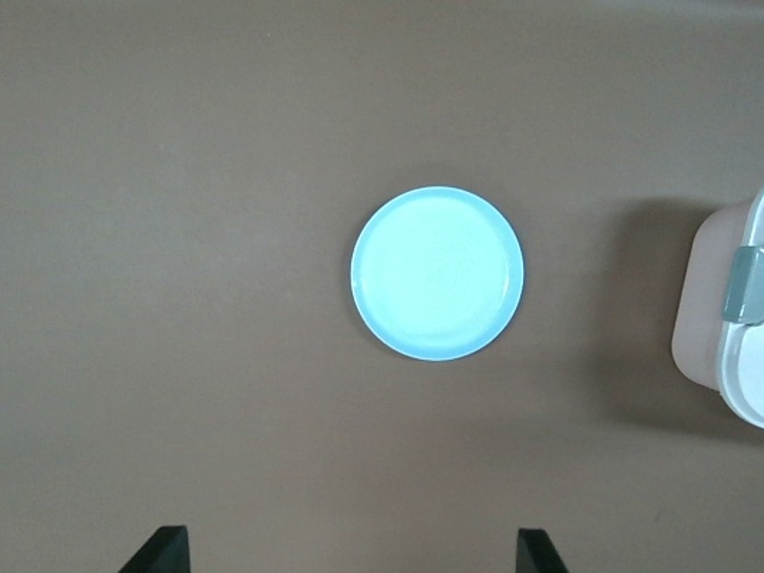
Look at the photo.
- Give your best guess for how wide the blue plate is. Give it in millimetres. Answer in JSON.
- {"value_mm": 188}
- What's the range from the camera to the blue plate, in millimetres? Answer in JSON.
- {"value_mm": 611}
